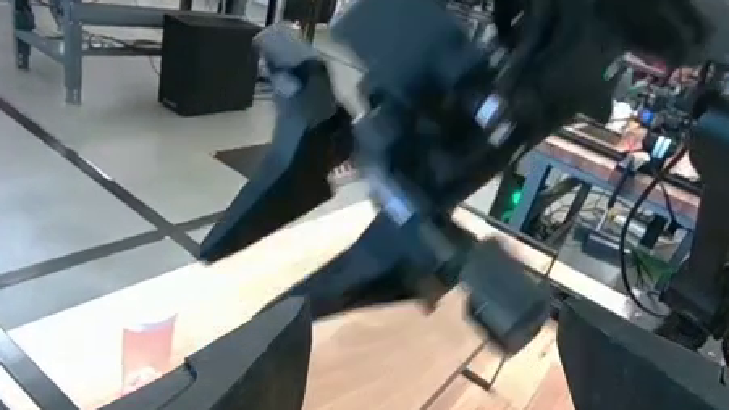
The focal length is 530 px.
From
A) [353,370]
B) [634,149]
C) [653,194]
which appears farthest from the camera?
[634,149]

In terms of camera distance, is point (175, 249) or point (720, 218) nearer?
point (720, 218)

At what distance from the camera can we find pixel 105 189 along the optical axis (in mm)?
2421

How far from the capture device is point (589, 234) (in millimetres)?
2613

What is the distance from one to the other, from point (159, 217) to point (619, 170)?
1840 mm

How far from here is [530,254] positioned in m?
0.885

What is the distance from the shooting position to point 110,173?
100.75 inches

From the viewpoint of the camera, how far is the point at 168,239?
218.9 cm

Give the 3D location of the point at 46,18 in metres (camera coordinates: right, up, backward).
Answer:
(-2.003, 1.173, -3.474)

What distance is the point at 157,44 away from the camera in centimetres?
355.2

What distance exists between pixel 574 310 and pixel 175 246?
2.225m

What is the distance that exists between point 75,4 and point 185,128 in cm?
83.2

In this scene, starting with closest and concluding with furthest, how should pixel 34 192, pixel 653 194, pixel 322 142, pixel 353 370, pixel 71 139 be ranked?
pixel 322 142 → pixel 353 370 → pixel 653 194 → pixel 34 192 → pixel 71 139

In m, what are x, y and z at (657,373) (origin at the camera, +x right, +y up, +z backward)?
(0.042, -0.024, -0.072)

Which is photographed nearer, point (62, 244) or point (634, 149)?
point (634, 149)

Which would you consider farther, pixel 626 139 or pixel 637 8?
pixel 626 139

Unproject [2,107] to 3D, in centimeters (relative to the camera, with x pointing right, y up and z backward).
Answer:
(-191.5, 51.4, -290.9)

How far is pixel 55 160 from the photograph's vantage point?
2.543m

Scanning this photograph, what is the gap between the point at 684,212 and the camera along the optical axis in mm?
1484

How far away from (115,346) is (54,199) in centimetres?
226.3

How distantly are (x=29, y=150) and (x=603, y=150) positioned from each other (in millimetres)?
2520

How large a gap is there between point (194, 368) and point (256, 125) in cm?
357.7

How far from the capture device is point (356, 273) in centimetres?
24.1
